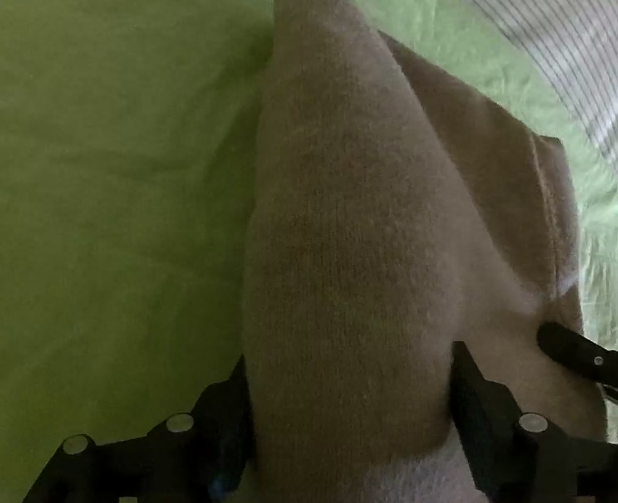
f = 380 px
**Estimate the distance between the camera and the green bed sheet near <56, 182>. Don't guess: give 'N/A' if it isn't shown.**
Roughly 124 mm.

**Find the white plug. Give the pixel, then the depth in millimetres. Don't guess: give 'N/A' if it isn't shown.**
N/A

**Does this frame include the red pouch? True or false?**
False.

**I want to know how far the beige knit garment near <351, 220> is from the camera. Don't guess: give 'N/A' if it isn't shown.**
Roughly 100 mm.

